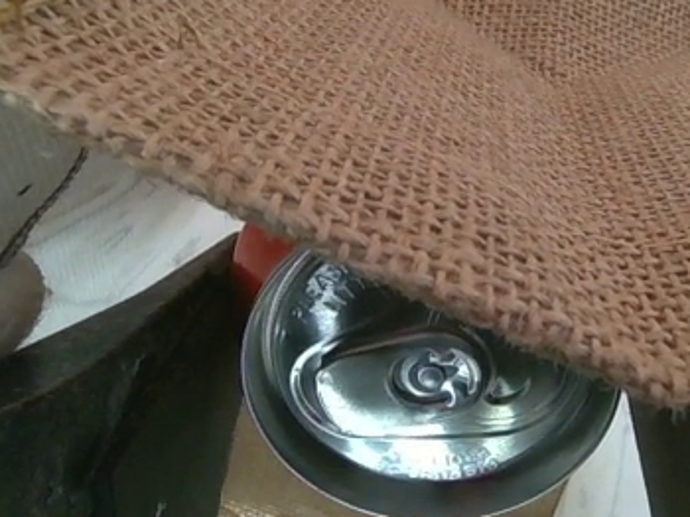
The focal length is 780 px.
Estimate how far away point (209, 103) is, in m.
0.068
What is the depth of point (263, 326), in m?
0.110
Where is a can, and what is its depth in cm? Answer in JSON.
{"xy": [409, 413], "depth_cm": 11.3}
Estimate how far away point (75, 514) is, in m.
0.074
